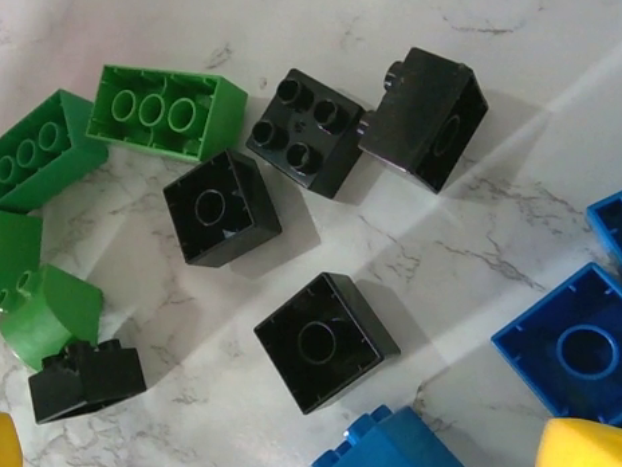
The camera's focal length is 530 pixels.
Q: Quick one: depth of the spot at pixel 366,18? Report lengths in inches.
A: 7.6 in.
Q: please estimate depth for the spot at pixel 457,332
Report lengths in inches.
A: 6.5 in.
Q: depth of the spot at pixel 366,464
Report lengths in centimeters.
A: 14.1 cm.
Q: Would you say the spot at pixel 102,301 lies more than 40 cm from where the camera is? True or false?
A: False.
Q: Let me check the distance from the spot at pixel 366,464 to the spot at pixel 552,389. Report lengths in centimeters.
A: 5.2 cm.
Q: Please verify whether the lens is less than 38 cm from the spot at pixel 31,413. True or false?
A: True.
